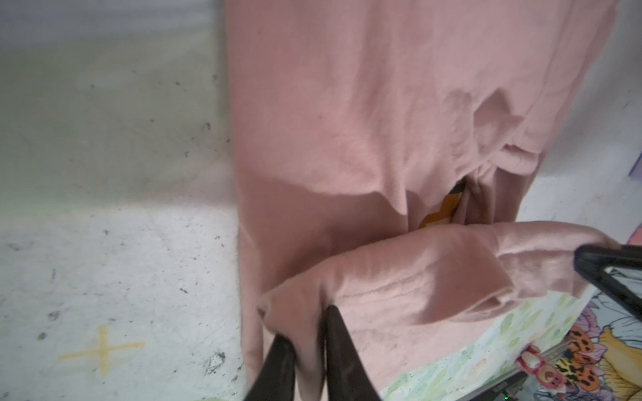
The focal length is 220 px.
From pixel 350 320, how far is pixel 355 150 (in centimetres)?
9.7

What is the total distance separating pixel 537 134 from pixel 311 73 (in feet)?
0.552

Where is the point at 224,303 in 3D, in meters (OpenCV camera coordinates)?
(-0.052, 0.060, 0.132)

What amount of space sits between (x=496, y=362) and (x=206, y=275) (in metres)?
0.510

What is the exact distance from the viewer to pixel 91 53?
76 millimetres

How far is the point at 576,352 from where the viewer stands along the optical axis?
0.576 metres

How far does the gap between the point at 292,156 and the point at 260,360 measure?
0.441ft

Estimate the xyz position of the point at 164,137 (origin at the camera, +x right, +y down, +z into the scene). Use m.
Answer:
(-0.060, -0.021, 0.092)

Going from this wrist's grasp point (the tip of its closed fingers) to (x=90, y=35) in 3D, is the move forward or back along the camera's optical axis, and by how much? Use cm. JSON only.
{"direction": "back", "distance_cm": 2.0}

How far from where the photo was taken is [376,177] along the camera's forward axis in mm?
111

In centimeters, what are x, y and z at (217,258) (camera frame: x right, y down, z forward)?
(-5.1, 3.2, 12.0)

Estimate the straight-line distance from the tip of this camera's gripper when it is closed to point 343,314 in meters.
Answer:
0.043

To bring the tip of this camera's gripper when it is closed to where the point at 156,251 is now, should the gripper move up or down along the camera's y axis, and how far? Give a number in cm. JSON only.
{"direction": "up", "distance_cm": 2.5}

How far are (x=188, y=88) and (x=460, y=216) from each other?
17.8 cm

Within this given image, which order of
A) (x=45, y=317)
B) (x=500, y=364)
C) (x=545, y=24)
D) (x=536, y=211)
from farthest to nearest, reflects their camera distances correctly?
(x=500, y=364), (x=536, y=211), (x=545, y=24), (x=45, y=317)

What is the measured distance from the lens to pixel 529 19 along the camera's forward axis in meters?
0.117

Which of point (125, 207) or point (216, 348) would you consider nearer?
point (125, 207)

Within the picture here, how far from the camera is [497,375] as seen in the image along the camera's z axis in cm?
41.9

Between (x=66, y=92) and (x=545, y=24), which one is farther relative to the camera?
(x=545, y=24)

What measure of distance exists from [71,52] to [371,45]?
104 millimetres

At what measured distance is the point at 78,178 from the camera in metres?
0.086

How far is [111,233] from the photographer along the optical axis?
0.097 meters

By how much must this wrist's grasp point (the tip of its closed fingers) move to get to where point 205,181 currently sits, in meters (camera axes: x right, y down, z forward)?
(-0.048, -0.056, 0.009)

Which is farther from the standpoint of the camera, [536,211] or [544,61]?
[536,211]

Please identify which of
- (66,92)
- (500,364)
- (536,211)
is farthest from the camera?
(500,364)

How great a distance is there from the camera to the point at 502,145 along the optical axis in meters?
0.132

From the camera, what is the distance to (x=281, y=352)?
6.9 centimetres
